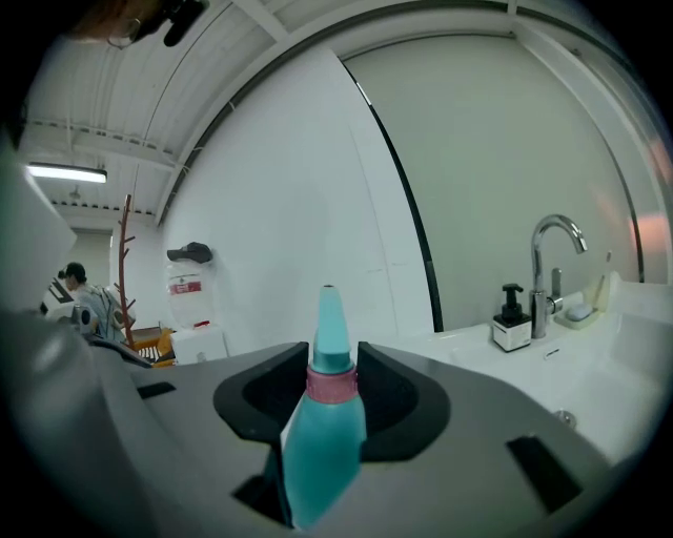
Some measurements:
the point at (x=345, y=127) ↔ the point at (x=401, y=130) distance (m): 0.248
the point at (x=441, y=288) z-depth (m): 0.463
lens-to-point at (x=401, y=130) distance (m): 0.522
